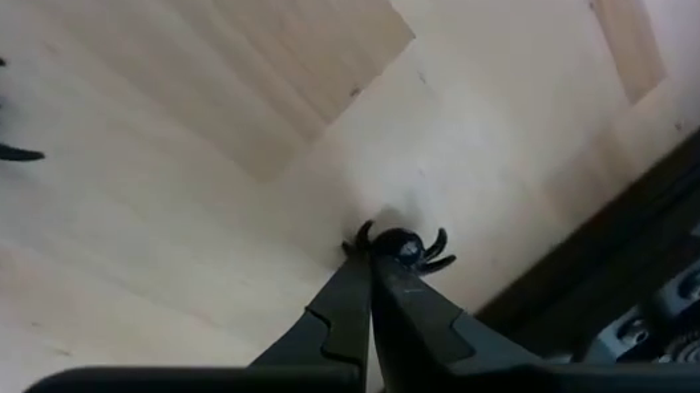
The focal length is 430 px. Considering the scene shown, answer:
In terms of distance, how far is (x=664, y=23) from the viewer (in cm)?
10.0

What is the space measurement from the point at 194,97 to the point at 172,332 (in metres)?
0.06

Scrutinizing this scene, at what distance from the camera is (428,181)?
0.337ft

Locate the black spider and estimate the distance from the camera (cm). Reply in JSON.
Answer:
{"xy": [395, 247], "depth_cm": 10.8}

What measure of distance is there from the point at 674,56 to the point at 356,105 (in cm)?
8.0

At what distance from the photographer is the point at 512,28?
90 millimetres

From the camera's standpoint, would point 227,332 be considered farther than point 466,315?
Yes

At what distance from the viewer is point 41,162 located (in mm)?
76

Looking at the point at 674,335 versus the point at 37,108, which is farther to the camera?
the point at 674,335

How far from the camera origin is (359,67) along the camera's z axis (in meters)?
0.09

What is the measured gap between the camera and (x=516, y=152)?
0.11 m

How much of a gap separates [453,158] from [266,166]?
0.04 metres

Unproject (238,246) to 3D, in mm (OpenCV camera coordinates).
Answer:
(-25, 11, 97)

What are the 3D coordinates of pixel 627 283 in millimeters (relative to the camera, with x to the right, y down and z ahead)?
(72, 23, 112)

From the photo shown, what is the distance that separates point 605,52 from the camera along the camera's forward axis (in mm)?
99

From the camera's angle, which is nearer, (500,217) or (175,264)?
(175,264)

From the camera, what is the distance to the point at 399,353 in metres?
0.08

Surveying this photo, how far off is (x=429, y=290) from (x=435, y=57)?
0.05 m
